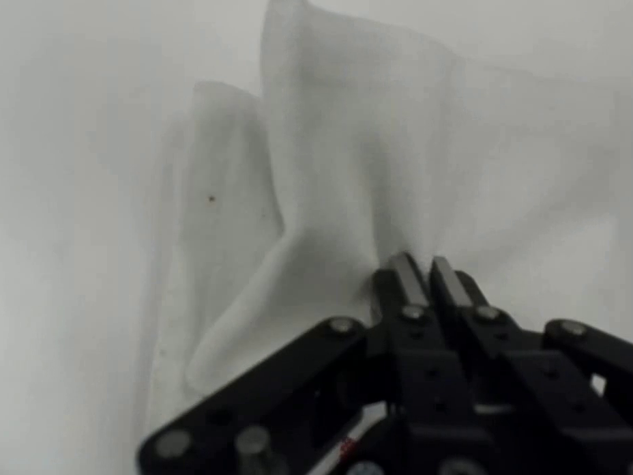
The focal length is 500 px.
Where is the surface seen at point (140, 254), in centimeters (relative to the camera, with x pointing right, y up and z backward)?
(-6.7, -0.7, -19.2)

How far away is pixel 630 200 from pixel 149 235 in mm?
190

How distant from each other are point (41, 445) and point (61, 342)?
0.038 metres

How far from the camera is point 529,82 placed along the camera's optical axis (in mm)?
190

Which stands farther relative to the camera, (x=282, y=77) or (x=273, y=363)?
(x=282, y=77)

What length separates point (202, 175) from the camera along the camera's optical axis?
17.8 centimetres

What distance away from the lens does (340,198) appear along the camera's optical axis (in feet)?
0.533

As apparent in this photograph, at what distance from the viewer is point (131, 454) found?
0.621 feet

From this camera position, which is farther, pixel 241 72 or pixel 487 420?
pixel 241 72

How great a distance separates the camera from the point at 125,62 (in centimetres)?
19.5

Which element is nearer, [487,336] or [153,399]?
[487,336]

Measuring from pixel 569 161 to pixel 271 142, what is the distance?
0.111 m

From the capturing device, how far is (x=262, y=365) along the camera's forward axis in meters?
0.106

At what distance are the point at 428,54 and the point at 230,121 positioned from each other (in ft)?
0.238

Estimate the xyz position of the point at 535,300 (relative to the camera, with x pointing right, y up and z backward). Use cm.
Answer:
(8.0, -2.3, -18.2)

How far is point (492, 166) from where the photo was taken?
180mm

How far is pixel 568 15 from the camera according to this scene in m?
0.200

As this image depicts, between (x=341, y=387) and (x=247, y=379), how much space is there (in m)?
0.027

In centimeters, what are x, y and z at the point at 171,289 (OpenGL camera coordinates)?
(-5.1, -1.8, -17.7)

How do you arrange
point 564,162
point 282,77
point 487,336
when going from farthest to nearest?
point 564,162 > point 282,77 > point 487,336

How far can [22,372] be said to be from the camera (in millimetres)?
189

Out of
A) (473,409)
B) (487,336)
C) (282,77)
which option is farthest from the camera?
(282,77)
